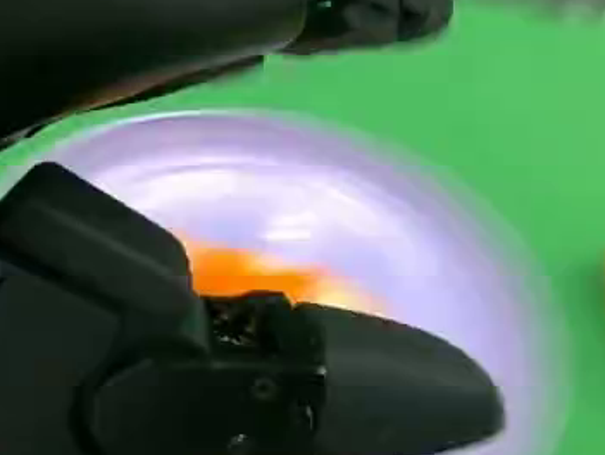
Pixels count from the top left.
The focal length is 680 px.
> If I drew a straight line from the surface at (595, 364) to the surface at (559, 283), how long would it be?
roughly 0.045 m
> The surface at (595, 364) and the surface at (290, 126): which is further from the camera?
the surface at (290, 126)
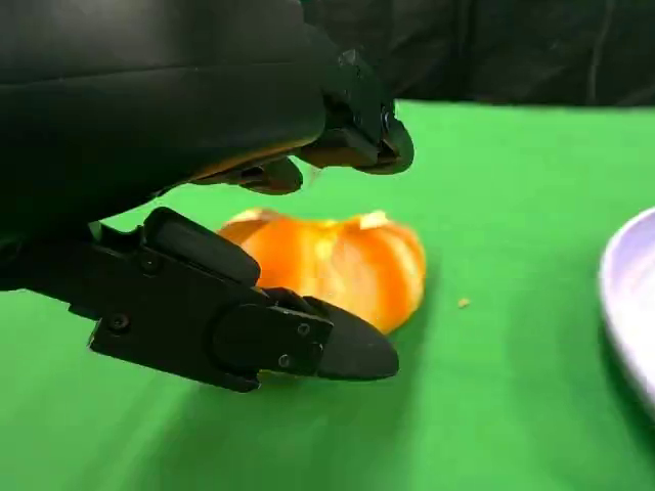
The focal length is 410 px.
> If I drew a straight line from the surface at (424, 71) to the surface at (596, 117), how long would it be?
roughly 0.517 m
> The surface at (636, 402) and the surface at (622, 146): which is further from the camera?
the surface at (622, 146)
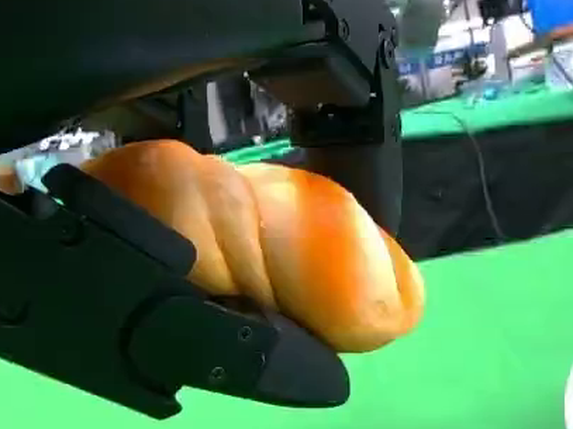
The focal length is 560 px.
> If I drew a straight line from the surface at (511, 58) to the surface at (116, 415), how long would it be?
roughly 1.149 m
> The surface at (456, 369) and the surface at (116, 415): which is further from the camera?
the surface at (116, 415)
